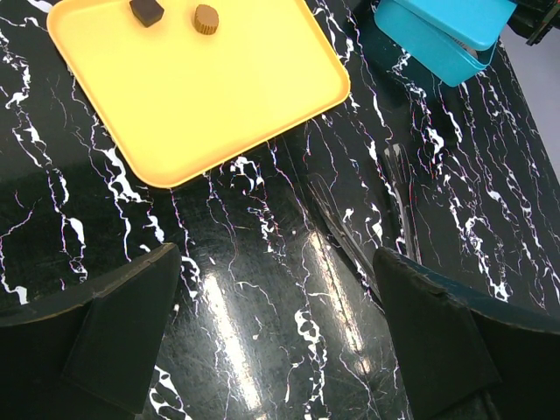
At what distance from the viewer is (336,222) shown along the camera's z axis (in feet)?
1.417

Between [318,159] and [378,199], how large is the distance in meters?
0.101

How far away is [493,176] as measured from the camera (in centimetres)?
55.8

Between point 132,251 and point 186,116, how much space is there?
0.158 meters

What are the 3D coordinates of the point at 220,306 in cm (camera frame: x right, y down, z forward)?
(-6.5, 9.9, 36.2)

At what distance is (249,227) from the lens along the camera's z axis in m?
0.389

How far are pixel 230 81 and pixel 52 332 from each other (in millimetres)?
387

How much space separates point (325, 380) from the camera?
1.282 ft

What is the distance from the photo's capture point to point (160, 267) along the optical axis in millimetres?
127

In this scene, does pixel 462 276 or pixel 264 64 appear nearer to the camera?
pixel 264 64

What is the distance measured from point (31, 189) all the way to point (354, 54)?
437 mm

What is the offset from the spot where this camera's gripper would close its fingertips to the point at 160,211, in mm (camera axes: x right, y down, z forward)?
(-124, -21, 207)

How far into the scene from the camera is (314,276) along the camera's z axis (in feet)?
1.339

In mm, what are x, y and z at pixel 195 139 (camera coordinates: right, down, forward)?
(-96, -82, 381)

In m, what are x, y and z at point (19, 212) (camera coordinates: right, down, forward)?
(-0.241, -0.001, 0.310)

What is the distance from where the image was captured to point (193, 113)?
385mm

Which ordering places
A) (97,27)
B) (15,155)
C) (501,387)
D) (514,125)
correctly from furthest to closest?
(514,125) > (97,27) > (15,155) > (501,387)

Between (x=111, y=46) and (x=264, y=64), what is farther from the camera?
(x=264, y=64)

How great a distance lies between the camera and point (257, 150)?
409 mm

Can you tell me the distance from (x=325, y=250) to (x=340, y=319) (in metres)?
0.085

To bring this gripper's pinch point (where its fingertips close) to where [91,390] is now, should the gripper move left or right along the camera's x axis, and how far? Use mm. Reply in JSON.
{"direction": "left", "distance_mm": 44}

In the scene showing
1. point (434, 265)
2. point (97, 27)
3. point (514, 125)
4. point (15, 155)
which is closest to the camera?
point (15, 155)

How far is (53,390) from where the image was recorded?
7.0cm

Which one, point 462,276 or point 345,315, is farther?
point 462,276

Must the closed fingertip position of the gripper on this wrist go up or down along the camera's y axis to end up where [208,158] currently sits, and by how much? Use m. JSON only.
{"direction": "up", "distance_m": 0.080}

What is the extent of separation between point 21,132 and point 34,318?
33.7 cm

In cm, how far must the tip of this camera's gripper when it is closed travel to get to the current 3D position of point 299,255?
26.0
